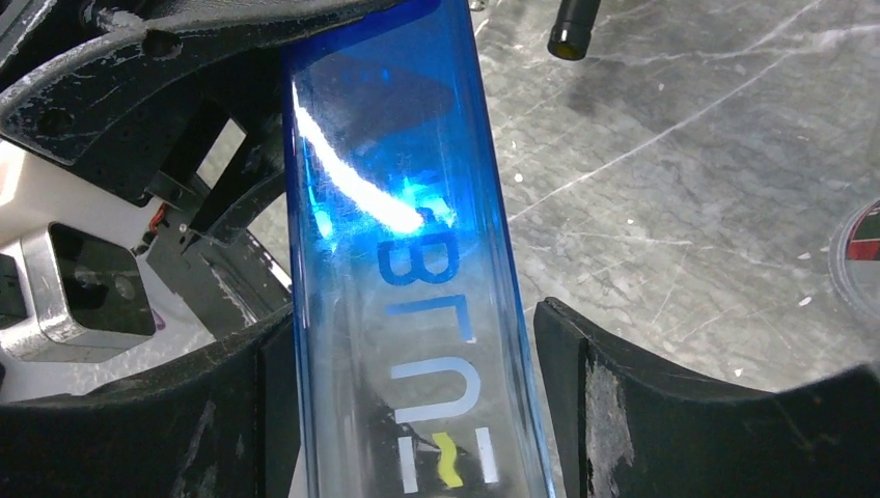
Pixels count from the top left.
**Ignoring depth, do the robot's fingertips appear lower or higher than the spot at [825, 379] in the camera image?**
Higher

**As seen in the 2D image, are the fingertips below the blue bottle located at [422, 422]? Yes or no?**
No

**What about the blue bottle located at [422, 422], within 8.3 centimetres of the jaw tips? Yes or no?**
Yes

